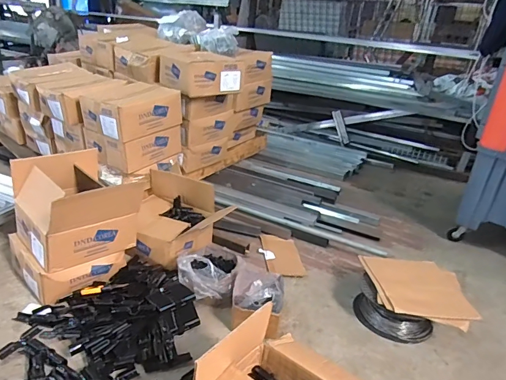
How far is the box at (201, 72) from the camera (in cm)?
179.4
